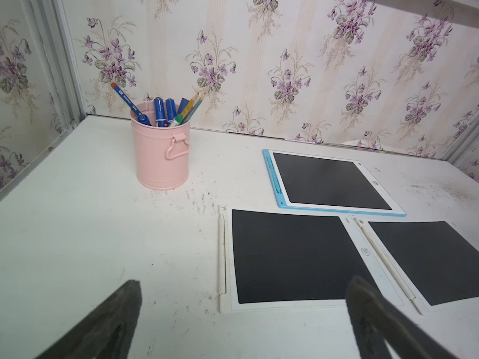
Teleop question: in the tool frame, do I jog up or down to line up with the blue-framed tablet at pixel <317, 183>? Down
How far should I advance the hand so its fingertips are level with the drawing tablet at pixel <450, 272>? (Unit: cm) 17.3 cm
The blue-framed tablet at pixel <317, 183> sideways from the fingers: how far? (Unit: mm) 163 mm to the right
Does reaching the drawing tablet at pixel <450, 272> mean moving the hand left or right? Right
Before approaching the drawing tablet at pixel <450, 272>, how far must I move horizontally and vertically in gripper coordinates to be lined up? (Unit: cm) 34.0 cm to the right, 21.0 cm down
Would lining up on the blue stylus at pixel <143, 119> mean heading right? No
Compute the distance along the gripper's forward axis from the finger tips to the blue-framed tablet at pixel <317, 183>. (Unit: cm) 34.0 cm
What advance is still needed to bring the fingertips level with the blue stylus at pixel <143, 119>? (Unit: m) 0.240 m
